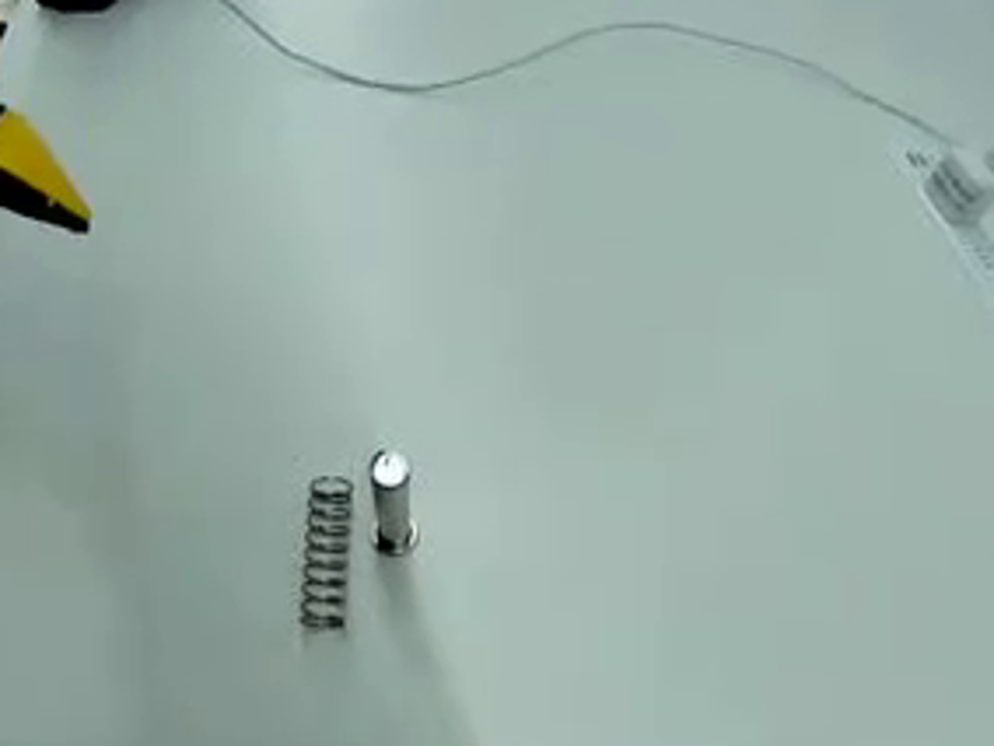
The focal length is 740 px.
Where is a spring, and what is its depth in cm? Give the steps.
Position in the image: (327, 541)
Opposite edges: (322, 629), (330, 479)
Size in pixels = √((330 − 322)² + (629 − 479)²) = 150 px
Actual size ≈ 5.4 cm
Depth = focal length × actual size / size in pixels = 740 × 5.4 / 150 = 26.6 cm
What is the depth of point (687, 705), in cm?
24.6
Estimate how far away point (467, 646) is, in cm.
24.7
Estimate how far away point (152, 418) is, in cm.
26.8
